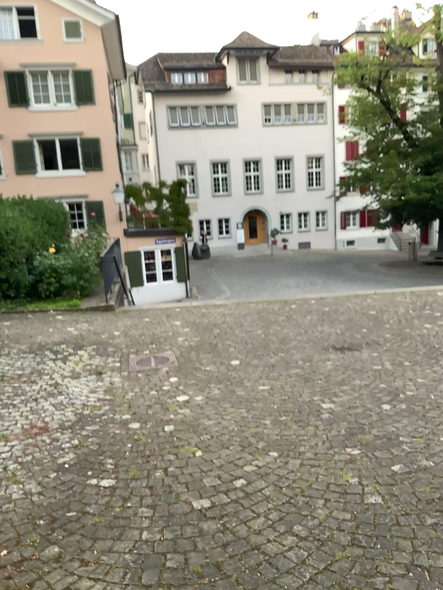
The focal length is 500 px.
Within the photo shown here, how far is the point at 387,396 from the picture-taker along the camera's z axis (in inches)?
171

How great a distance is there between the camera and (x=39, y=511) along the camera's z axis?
283 cm

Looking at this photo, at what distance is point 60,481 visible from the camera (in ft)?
10.4

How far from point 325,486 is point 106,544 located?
1.27 meters

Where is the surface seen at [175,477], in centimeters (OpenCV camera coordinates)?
(-30, 117, 316)

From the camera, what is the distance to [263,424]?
393 centimetres

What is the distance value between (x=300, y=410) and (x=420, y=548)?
188cm

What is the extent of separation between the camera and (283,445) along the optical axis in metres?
3.52

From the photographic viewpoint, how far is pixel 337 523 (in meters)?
2.56

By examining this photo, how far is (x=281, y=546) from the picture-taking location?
2.42 m

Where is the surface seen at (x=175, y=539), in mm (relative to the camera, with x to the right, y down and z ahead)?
(-240, 1254, 2523)

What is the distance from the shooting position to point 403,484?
2.90 m

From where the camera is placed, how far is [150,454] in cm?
352

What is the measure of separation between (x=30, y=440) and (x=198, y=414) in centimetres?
135

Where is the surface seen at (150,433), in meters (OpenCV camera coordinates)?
(-0.57, 1.10, 3.90)
